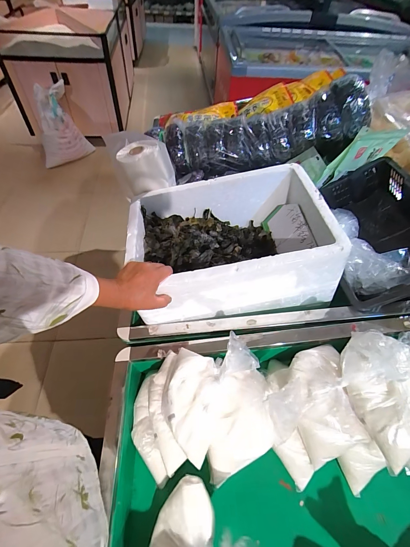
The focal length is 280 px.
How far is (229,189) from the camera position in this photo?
73.3cm

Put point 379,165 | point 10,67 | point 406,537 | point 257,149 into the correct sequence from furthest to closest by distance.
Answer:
point 10,67, point 257,149, point 379,165, point 406,537

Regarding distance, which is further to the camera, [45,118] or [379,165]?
[45,118]

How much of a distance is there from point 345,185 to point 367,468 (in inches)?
27.97

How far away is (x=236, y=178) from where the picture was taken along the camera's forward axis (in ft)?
2.370

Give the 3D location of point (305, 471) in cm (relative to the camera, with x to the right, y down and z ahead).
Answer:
(18.1, 35.4, 49.5)

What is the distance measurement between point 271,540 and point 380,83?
1736 millimetres

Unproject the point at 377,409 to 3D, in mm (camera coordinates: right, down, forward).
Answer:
(270, 213, 432)

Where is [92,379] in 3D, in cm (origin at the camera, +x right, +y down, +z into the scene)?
(-53.6, 50.4, 131.1)

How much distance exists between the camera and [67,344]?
1.344 meters

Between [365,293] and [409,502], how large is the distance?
396 millimetres

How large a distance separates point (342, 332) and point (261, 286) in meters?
0.193

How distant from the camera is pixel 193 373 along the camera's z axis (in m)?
0.514

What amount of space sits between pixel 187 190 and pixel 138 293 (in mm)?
344

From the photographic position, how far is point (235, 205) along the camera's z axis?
772mm

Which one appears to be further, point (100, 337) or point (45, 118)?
point (45, 118)

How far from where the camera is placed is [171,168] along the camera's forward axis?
766 millimetres

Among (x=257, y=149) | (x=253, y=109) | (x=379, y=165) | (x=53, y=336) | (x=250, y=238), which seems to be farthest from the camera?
(x=53, y=336)

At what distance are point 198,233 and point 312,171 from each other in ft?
1.376

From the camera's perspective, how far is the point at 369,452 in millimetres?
471

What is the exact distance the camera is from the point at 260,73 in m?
2.317

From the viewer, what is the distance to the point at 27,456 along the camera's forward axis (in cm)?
28.0

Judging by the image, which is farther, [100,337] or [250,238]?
[100,337]
